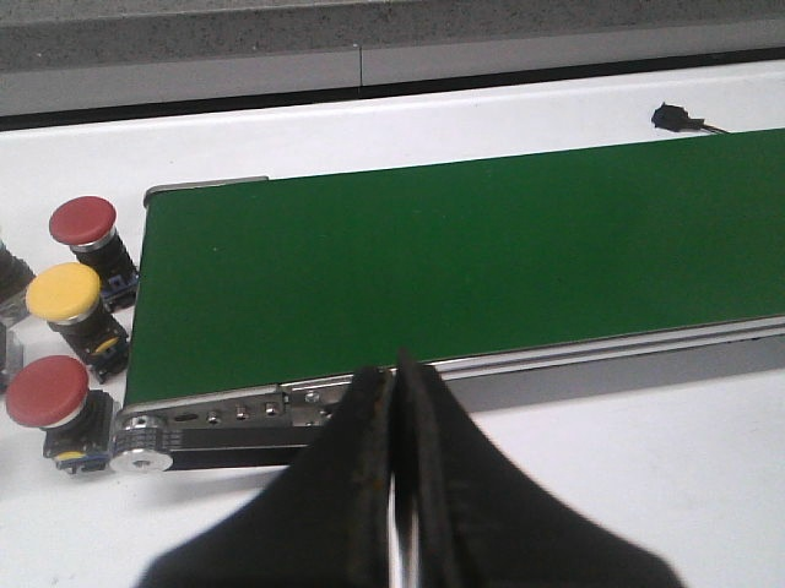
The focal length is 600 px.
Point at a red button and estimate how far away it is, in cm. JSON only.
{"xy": [82, 221], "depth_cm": 36.6}
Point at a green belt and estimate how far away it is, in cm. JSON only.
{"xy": [442, 262], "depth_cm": 35.8}
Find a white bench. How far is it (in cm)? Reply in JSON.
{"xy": [637, 441], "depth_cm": 36.3}
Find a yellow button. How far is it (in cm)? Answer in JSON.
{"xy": [65, 292], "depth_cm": 33.3}
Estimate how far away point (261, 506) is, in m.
0.069
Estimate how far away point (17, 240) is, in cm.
45.1
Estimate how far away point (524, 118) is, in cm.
55.0
